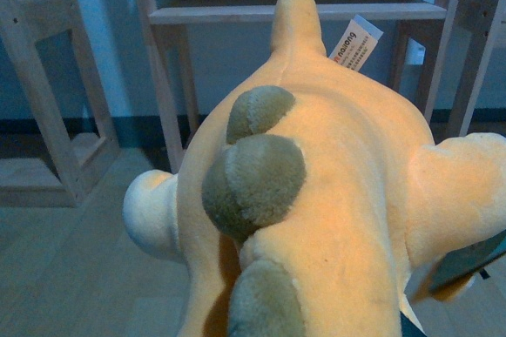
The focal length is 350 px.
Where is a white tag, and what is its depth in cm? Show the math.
Location: (356, 43)
Opposite edges: (342, 35), (370, 52)
Span in the image = √((370 - 342)² + (52 - 35)²) = 33 px
Actual span ≈ 2.0 cm
Distance from the camera = focal length × actual span / span in the image = 350 × 2.0 / 33 = 21.2 cm
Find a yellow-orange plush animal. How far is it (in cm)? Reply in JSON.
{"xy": [348, 211], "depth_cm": 7.4}
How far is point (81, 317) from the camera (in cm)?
66.5
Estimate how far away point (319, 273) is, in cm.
6.5
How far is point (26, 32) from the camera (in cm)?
73.3
